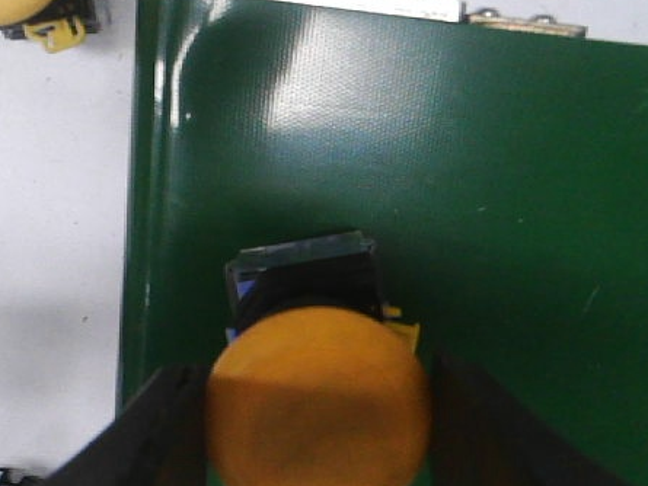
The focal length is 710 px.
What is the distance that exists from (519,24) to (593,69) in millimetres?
23

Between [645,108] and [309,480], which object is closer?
[309,480]

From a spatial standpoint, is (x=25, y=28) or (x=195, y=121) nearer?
(x=195, y=121)

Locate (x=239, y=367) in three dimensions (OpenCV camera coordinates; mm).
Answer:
(-14, 21, 120)

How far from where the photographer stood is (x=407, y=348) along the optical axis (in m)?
0.13

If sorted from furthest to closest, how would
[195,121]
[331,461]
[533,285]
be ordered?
[533,285]
[195,121]
[331,461]

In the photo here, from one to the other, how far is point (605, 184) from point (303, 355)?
4.45 inches

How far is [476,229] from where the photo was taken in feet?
0.63

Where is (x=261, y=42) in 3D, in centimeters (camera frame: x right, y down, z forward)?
(-1.5, -4.8, 17.3)

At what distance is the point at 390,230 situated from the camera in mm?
188

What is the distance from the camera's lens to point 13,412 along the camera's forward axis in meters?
0.26

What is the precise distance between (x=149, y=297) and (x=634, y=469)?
14.8 centimetres

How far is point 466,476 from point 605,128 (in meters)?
0.12

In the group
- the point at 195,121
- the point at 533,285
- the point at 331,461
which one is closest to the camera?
the point at 331,461

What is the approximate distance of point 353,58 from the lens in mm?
177

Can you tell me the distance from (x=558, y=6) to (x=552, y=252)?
9.8 cm

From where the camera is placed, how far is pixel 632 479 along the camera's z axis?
0.698 ft

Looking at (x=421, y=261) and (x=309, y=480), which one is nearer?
(x=309, y=480)

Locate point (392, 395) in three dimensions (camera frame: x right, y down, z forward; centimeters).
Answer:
(1.1, 2.5, 11.9)

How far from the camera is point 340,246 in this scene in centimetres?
15.6

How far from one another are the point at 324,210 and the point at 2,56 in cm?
12.4

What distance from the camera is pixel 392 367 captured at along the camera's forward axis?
0.395 feet

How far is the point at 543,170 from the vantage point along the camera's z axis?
190mm
